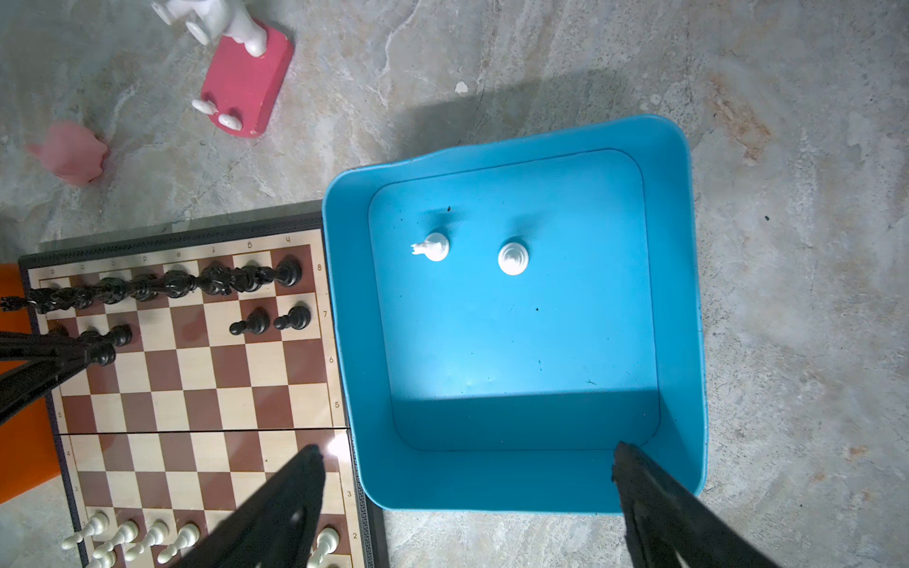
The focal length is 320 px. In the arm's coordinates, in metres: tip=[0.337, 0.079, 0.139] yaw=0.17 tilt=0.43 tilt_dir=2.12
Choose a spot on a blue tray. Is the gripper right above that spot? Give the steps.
Blue tray: at (503, 373)
Going straight down, the gripper lands at: (494, 345)
Offset right in the picture ≈ 0.006 m
Offset up in the picture ≈ -0.019 m
Picture right, in the arm's axes = (cos(yaw), sin(yaw)) = (cos(0.17), sin(0.17)) = (0.986, 0.169)
Picture up, in the arm's axes = (-sin(yaw), cos(yaw)) = (-0.169, 0.986)
Move = offset right * picture right + offset up * picture up = 0.006 * (0.986, 0.169) + (-0.019) * (-0.169, 0.986) = (0.009, -0.018) m
Goal = tip + move = (0.337, 0.079) + (0.009, -0.018) = (0.346, 0.061) m
Length of the move = sqrt(0.009^2 + (-0.018)^2) = 0.02012 m
Lined up (within 0.02 m)? 0.02012 >= 0.02, so no
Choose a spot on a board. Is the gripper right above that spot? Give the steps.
Board: at (178, 424)
Going straight down, the gripper lands at: (494, 345)
Offset right in the picture ≈ -0.251 m
Offset up in the picture ≈ -0.068 m
Picture right, in the arm's axes = (cos(yaw), sin(yaw)) = (cos(0.17), sin(0.17)) = (0.986, 0.169)
Picture up, in the arm's axes = (-sin(yaw), cos(yaw)) = (-0.169, 0.986)
Move = offset right * picture right + offset up * picture up = -0.251 * (0.986, 0.169) + (-0.068) * (-0.169, 0.986) = (-0.236, -0.109) m
Goal = tip + move = (0.337, 0.079) + (-0.236, -0.109) = (0.101, -0.030) m
Length of the move = sqrt((-0.236)^2 + (-0.109)^2) = 0.260 m
Lined up (within 0.02 m)? 0.260 >= 0.02, so no
